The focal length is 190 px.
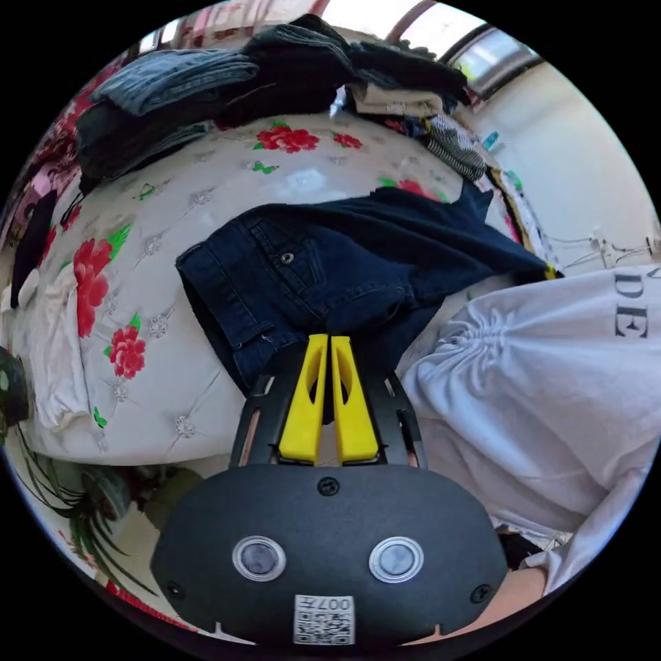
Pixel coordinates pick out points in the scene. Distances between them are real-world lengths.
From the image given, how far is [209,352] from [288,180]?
418 millimetres

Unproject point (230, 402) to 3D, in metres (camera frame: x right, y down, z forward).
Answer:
(-0.172, 0.111, 0.279)

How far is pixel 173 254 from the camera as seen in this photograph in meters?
0.27

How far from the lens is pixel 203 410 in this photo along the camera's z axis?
0.26m

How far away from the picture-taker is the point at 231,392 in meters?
0.28

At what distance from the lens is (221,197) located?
31.4cm

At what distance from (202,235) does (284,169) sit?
26.6cm

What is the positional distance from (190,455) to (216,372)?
17.9 centimetres

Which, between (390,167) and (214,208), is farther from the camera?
(390,167)

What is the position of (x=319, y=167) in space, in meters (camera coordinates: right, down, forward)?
(-0.043, -0.443, 0.399)

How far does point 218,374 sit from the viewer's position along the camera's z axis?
0.914ft

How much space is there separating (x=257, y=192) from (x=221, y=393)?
0.42m

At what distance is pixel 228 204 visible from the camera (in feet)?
1.04

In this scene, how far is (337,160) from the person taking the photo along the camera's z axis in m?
0.42

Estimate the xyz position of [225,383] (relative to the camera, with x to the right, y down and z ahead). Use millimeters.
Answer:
(-179, 80, 280)

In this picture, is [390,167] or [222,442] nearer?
[222,442]

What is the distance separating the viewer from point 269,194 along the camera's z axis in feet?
1.14

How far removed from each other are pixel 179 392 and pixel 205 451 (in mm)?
120

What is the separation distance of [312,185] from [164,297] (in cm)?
40.4

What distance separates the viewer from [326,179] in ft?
1.31
